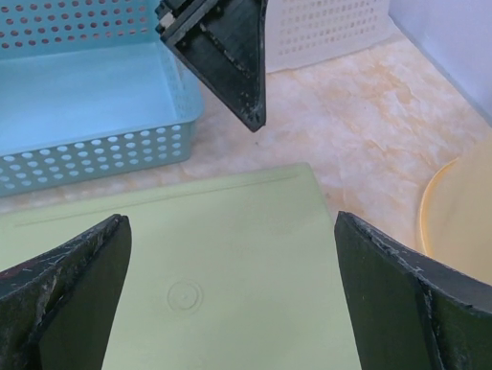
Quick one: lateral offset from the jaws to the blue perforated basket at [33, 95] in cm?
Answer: Left: 24.1 centimetres
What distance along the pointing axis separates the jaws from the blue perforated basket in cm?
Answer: Roughly 29.5 centimetres
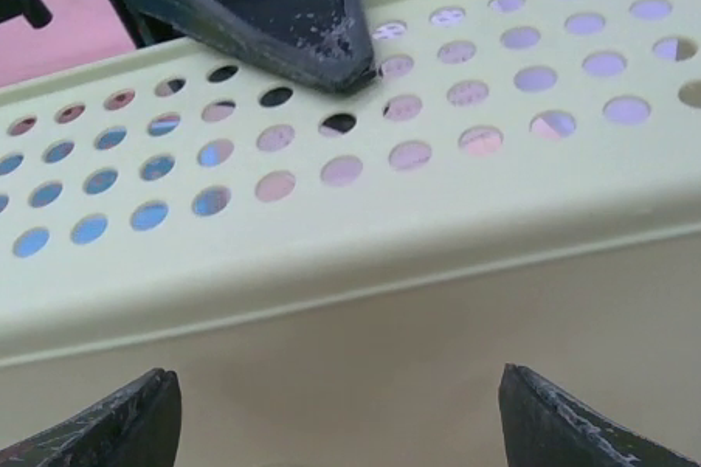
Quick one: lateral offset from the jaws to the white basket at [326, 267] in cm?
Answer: Left: 0.2 centimetres
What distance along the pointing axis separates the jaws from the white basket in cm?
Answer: Roughly 0.9 centimetres
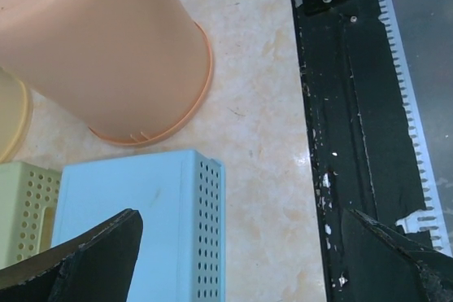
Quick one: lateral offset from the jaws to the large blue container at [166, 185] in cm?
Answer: Left: 8.5 centimetres
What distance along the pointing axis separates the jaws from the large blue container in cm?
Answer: Roughly 16.8 centimetres
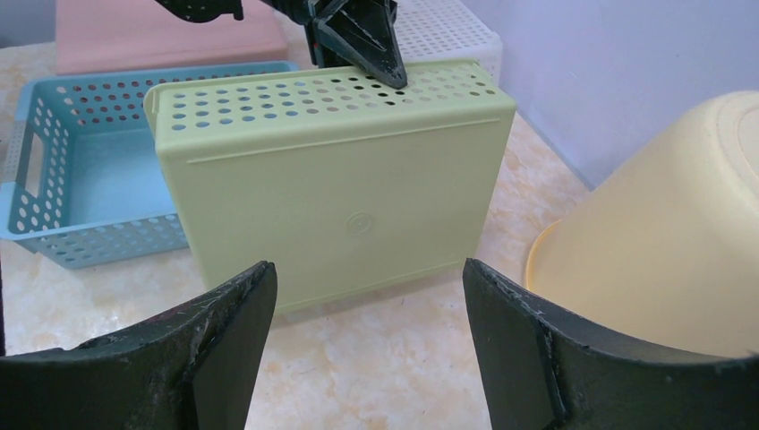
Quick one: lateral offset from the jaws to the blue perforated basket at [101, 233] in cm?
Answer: Left: 25.1 centimetres
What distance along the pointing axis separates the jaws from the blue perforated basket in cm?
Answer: Roughly 13.6 centimetres
